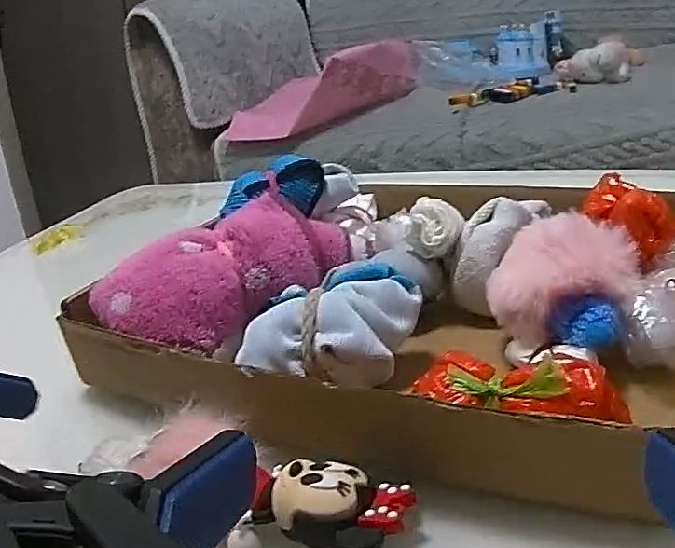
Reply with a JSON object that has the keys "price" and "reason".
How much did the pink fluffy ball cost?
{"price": null, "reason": "I can't tell what it cost from the photo."}
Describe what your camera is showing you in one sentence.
A shallow cardboard box of colourful soft bundles sits on a white table, with a cartoon mouse figure in front of it and a grey sofa with toys on it behind.
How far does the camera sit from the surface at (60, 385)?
390 mm.
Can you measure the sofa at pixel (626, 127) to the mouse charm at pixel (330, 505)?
1072 mm.
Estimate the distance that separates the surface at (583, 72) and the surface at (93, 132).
1741 mm.
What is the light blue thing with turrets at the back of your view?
It looks like a toy castle.
